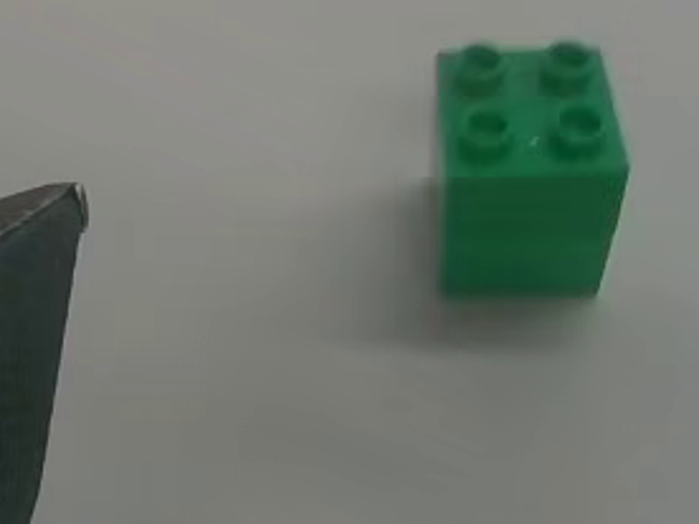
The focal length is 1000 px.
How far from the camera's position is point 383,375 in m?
0.164

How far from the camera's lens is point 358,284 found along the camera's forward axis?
177 mm

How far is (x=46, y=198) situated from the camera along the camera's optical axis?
9.3 centimetres

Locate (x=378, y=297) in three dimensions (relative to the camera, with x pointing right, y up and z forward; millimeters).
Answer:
(5, -6, 175)

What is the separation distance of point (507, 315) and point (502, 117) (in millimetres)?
35

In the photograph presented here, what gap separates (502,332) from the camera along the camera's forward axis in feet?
0.558

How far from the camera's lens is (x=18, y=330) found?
0.267 feet

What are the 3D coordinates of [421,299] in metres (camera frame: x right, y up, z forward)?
(0.012, -0.006, 0.175)

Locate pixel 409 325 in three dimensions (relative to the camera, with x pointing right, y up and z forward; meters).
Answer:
(0.010, -0.010, 0.171)

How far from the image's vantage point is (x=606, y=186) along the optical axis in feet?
0.508

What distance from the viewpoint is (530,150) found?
6.20 inches

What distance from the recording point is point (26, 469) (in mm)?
83

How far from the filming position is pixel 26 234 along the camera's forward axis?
84 mm
